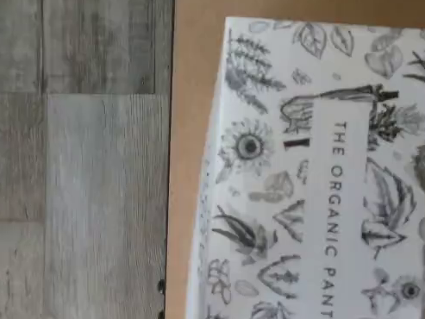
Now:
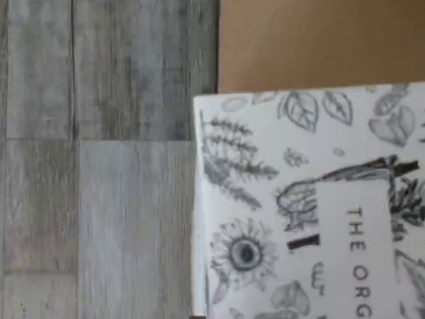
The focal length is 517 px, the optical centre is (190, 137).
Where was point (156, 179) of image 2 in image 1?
[122, 132]
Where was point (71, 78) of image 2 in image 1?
[39, 34]
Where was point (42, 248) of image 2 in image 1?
[11, 197]
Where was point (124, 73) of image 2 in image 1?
[91, 29]
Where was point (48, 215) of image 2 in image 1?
[17, 166]
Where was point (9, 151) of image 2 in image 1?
out of view
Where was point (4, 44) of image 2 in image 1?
out of view
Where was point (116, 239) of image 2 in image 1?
[83, 189]
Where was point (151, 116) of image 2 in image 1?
[117, 71]
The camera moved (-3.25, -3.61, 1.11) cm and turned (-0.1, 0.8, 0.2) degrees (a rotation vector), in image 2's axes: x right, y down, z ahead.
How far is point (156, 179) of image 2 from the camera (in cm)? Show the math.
Match in image 1: (122, 132)
Lens distortion: small
Without the rotation = (122, 132) rotated by (0.1, -0.8, -0.2) degrees = (115, 131)
Disparity in y = 131 - 179 = -48 px
Pixels from centre = 131 - 137 = -6 px
Depth = (focal length · move down - pixels from centre · move ahead) / disparity = (517 · (-3.61) - (-6) · 1.11) / (-48) = (-1866.37 - (-6.66)) / (-48) = -1859.71 / (-48) = 38.7 cm
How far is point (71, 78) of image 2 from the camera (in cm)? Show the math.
Match in image 1: (39, 34)
Lens distortion: small
Without the rotation = (39, 34) rotated by (0.1, -0.8, -0.2) degrees = (31, 33)
Disparity in y = 33 - 78 = -45 px
Pixels from centre = 33 - 137 = -104 px
Depth = (focal length · move down - pixels from centre · move ahead) / disparity = (517 · (-3.61) - (-104) · 1.11) / (-45) = (-1866.37 - (-115.44)) / (-45) = -1750.93 / (-45) = 38.9 cm
